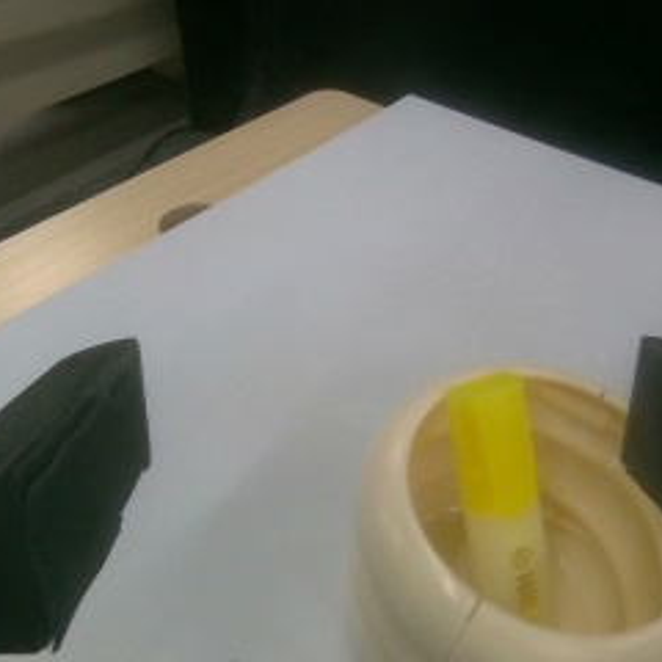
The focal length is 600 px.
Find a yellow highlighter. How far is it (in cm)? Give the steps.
Location: (492, 484)
Edge pixels: (461, 503), (540, 493)
Size in the image = sqrt((540 - 461)^2 + (503 - 493)^2) = 80 px
Real size ≈ 2.5 cm
Distance = focal length * real size / size in the image = 600 * 2.5 / 80 = 18.8 cm
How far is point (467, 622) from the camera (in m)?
0.140
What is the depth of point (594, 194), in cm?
44.3
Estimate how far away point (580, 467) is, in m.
0.208
